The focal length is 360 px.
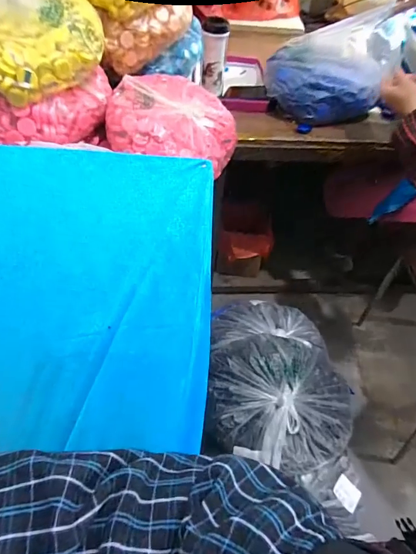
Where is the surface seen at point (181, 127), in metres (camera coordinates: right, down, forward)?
(-0.055, -0.308, 0.737)

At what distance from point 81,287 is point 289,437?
1.631 ft

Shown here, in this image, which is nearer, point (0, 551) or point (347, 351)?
point (0, 551)

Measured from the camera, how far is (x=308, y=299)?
4.692 feet

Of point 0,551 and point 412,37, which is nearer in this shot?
point 0,551

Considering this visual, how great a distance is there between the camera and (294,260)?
1422 millimetres

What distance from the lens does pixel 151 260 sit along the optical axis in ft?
1.462

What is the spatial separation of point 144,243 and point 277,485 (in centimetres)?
31.3

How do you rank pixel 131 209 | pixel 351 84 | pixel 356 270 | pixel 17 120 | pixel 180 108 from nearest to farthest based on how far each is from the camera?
pixel 131 209
pixel 17 120
pixel 180 108
pixel 351 84
pixel 356 270

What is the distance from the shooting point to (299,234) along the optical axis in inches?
55.31

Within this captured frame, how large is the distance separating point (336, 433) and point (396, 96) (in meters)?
0.719

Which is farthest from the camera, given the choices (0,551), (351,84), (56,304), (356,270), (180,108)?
(356,270)

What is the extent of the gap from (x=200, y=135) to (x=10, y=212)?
1.352ft

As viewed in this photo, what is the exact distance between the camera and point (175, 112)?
2.422 feet

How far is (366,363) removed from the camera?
1253mm

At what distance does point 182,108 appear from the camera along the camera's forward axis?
0.756 meters

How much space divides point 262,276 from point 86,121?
90.8 cm

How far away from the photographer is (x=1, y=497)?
0.757ft

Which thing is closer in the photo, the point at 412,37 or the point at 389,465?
the point at 412,37

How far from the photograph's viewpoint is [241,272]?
1.405 m

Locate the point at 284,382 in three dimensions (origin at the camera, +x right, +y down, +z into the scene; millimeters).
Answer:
(151, 209, 712)

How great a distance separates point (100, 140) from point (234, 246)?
688 mm

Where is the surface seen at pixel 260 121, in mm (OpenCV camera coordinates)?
(141, -422, 970)
